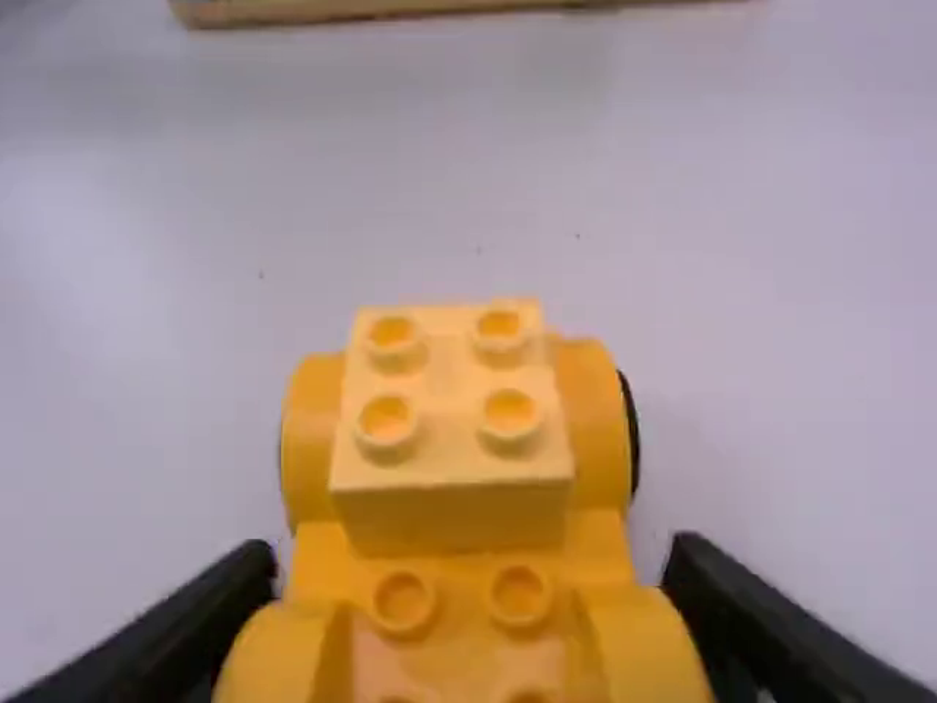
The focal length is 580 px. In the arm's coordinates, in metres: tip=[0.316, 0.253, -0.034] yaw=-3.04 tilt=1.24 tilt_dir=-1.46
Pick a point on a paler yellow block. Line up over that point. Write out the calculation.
Paler yellow block: at (450, 425)
Where the gripper would land: (474, 568)
Error right in the picture ≈ -0.002 m
Error up in the picture ≈ 0.006 m
Picture right, in the arm's axes = (cos(yaw), sin(yaw)) = (cos(-3.04), sin(-3.04)) = (-0.995, -0.101)
Picture up, in the arm's axes = (-sin(yaw), cos(yaw)) = (0.101, -0.995)
Move = error right · picture right + error up · picture up = -0.002 · (-0.995, -0.101) + 0.006 · (0.101, -0.995) = (0.003, -0.006) m
New position = tip + move = (0.316, 0.253) + (0.003, -0.006) = (0.319, 0.247) m
Length of the move = √(0.003² + (-0.006)²) = 0.007 m
Lined up to begin with (within 0.02 m)? 0.007 < 0.02, so yes
